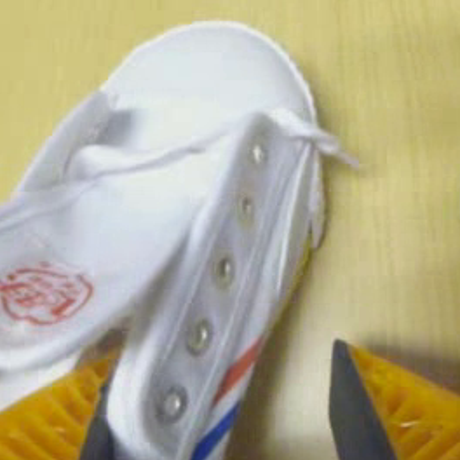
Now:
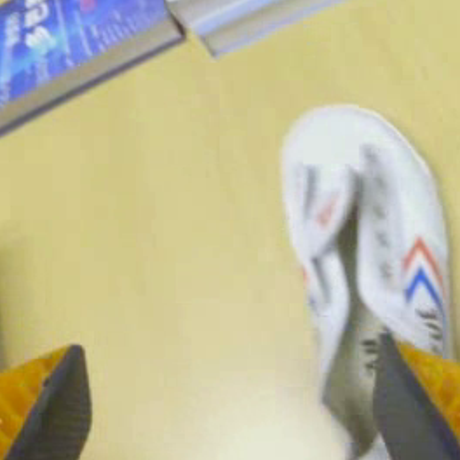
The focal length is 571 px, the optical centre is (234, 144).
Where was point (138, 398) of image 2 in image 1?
hidden
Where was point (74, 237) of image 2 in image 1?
[30, 110]
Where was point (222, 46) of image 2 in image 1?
out of view
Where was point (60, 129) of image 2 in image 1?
out of view
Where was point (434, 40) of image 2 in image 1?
out of view
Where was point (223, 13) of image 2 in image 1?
out of view
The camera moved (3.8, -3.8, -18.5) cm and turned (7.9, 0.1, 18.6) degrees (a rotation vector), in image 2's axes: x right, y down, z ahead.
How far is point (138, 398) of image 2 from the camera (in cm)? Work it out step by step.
Match in image 1: hidden, so can't triangulate
Estimated depth ≈ 33.3 cm
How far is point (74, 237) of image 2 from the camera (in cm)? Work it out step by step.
Match in image 1: (30, 110)
Lens distortion: too large to triangulate
Estimated depth ≈ 42.2 cm
